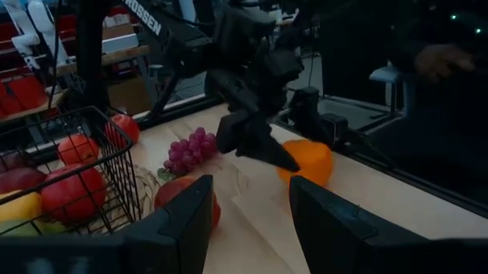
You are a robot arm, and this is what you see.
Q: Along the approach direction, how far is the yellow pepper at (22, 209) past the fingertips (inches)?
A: It's 7.3 inches.
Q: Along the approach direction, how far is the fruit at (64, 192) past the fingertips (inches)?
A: It's 8.3 inches.
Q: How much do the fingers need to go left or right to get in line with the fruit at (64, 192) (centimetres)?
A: Around 23.9 centimetres left.
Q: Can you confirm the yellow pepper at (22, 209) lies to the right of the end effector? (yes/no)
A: no
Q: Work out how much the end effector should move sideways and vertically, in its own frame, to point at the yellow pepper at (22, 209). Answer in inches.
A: You'd move 11.0 inches left and 5.4 inches down.
